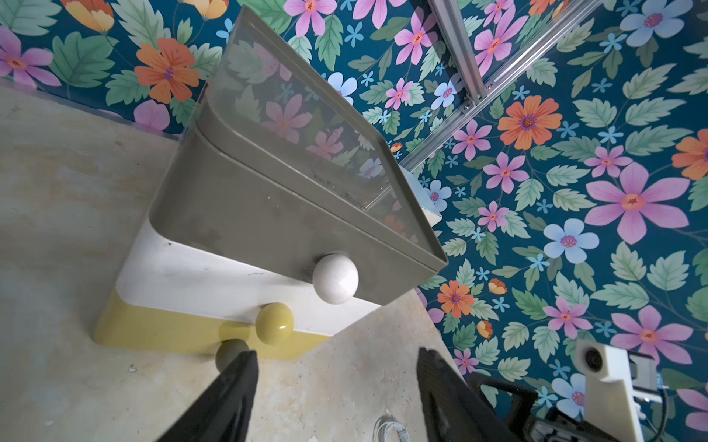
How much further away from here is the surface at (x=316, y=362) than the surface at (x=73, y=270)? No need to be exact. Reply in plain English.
Close to 5 inches.
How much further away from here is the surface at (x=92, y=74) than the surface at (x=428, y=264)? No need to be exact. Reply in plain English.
Close to 4 inches.
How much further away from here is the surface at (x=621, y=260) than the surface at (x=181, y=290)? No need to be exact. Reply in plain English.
Close to 13 inches.
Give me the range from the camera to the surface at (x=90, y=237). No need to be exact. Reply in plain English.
Its depth is about 9 inches.
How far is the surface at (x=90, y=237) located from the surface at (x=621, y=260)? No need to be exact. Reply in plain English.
33 inches or so.
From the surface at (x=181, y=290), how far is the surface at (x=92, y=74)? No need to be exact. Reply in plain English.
Approximately 13 inches.
